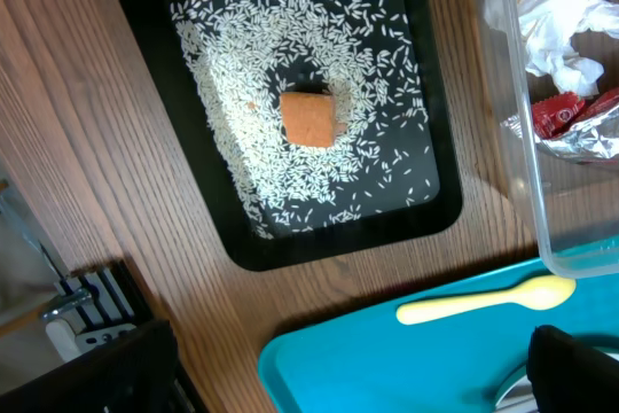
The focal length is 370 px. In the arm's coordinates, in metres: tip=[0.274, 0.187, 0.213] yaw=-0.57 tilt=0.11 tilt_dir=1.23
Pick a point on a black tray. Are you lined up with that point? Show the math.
Black tray: at (258, 254)
Going straight down, the gripper lands at: (359, 157)
Error right in the image ≈ -0.084 m
Error up in the image ≈ -0.081 m
Image right, in the arm's axes = (cos(yaw), sin(yaw)) = (cos(-0.57), sin(-0.57)) = (0.842, -0.540)
Image up, in the arm's axes = (-sin(yaw), cos(yaw)) = (0.540, 0.842)
Move = error right × image right + error up × image up = -0.084 × (0.842, -0.540) + (-0.081) × (0.540, 0.842) = (-0.114, -0.023) m
Goal = tip + move = (0.274, 0.187) + (-0.114, -0.023) = (0.160, 0.164) m
Distance to move = √((-0.114)² + (-0.023)²) = 0.116 m
Lined up (within 0.02 m)? 0.116 ≥ 0.02, so no
